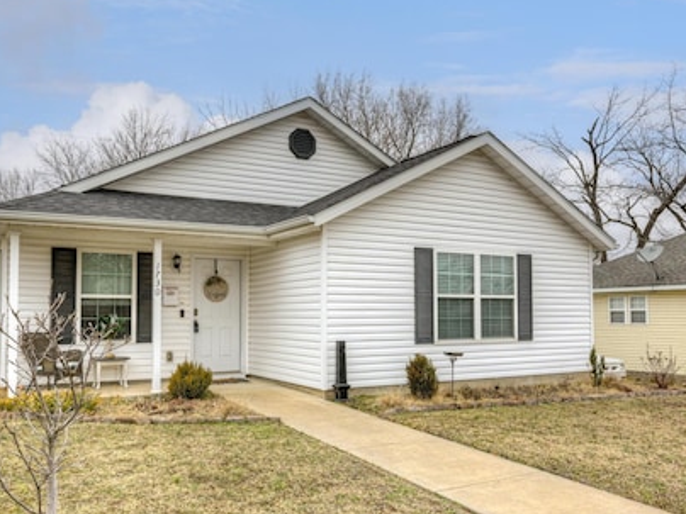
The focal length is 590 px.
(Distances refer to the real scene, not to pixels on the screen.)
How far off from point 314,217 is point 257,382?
11.8 feet

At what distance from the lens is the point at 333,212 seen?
30.1ft

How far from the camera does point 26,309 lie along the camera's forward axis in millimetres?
9149

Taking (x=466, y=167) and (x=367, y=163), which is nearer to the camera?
(x=466, y=167)

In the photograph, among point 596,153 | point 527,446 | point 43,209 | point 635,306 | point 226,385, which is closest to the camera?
point 527,446

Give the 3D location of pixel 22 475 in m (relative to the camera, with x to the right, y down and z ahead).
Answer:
(-2.73, 1.87, 4.92)

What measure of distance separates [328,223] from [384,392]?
2946 millimetres

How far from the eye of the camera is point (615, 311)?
17247 millimetres

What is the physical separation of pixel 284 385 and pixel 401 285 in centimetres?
272

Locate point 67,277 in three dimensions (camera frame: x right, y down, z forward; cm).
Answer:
(-443, 33, 941)

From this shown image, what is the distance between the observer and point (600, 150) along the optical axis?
28.9 metres

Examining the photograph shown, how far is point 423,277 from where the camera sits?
10.1 m

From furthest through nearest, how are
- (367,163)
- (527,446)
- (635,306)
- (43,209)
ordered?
(635,306), (367,163), (43,209), (527,446)

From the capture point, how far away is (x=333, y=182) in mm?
13135

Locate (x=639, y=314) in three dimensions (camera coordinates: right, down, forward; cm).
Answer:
(826, 162, 1651)

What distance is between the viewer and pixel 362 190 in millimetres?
9601

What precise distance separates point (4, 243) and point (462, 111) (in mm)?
23170

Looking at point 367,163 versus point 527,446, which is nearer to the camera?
point 527,446

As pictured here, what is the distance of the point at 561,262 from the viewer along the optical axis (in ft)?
38.8

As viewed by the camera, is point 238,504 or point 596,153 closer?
point 238,504

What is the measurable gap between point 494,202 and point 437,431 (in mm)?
5254

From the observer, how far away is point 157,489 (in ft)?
15.2

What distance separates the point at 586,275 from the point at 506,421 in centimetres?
534
